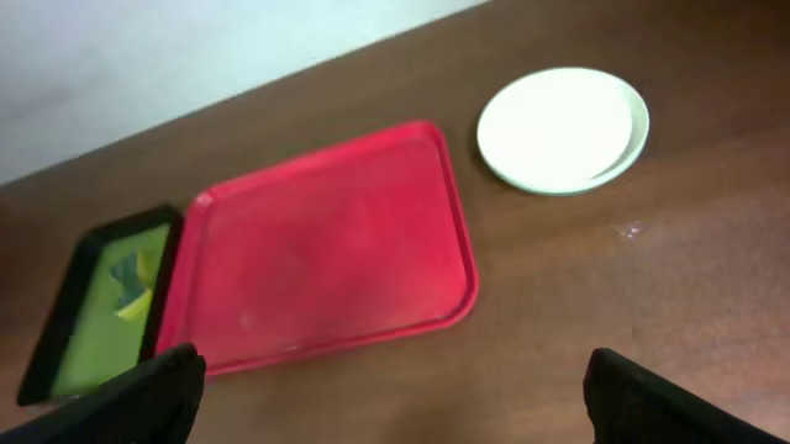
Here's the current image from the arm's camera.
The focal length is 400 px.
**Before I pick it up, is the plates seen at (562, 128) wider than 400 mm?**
no

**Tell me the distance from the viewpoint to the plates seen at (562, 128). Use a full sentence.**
The plates seen at (562, 128) lies at roughly 48.9 cm from the camera.

